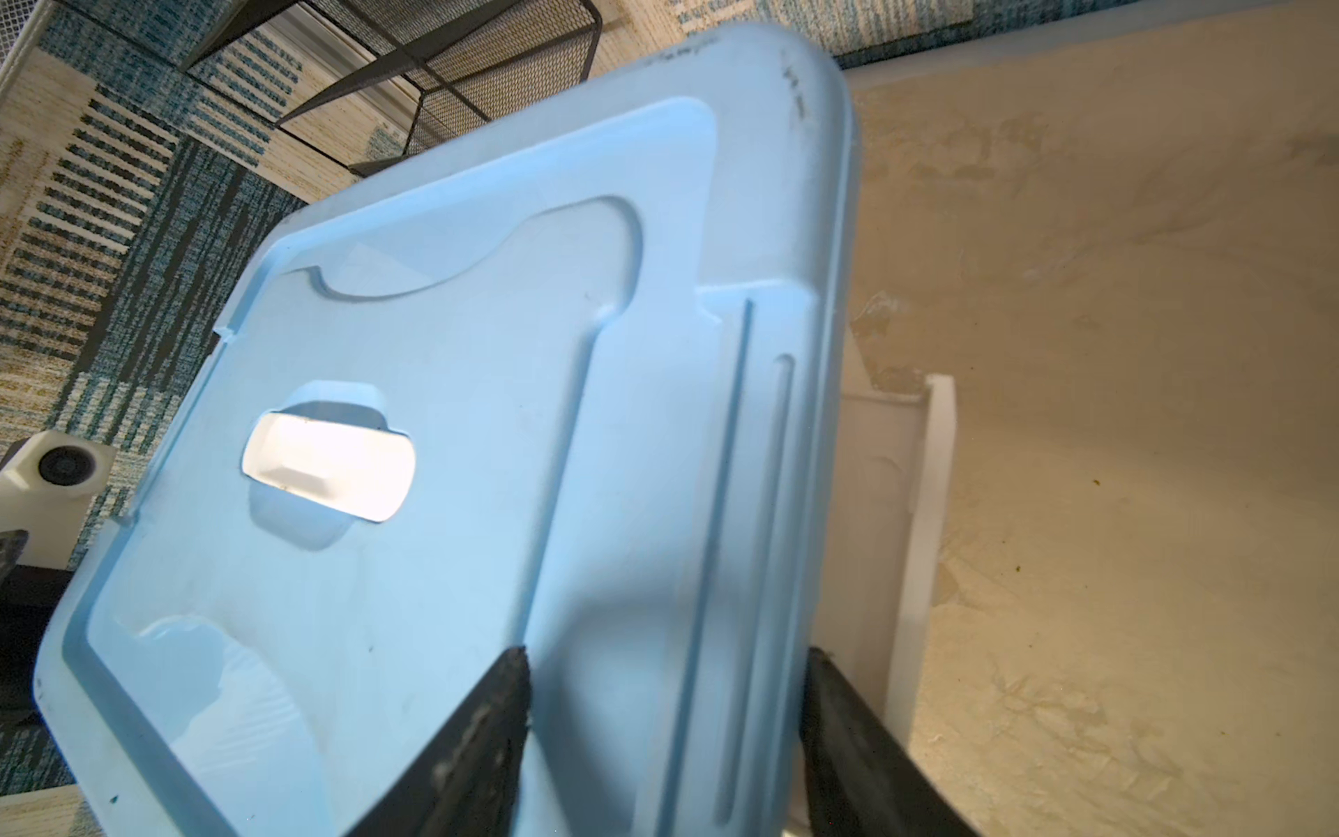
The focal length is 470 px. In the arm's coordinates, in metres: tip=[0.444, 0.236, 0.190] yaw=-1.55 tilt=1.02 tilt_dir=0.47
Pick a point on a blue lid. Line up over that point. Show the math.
Blue lid: at (565, 303)
Spot straight below the gripper: (657, 682)
Error right in the picture ≈ -0.016 m
Error up in the picture ≈ 0.081 m
Picture right, in the arm's axes = (cos(yaw), sin(yaw)) = (cos(-1.55), sin(-1.55)) = (0.021, -1.000)
Picture up, in the arm's axes = (-sin(yaw), cos(yaw)) = (1.000, 0.021)
Move = error right · picture right + error up · picture up = -0.016 · (0.021, -1.000) + 0.081 · (1.000, 0.021) = (0.081, 0.018) m
Goal = tip + move = (0.444, 0.236) + (0.081, 0.018) = (0.525, 0.254) m
Length of the move = √(0.081² + 0.018²) = 0.083 m
Lined up already (within 0.02 m)? 0.083 ≥ 0.02, so no
